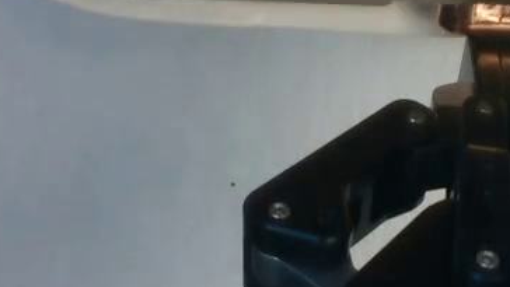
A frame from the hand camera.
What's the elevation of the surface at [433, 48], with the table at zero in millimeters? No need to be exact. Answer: 0 mm
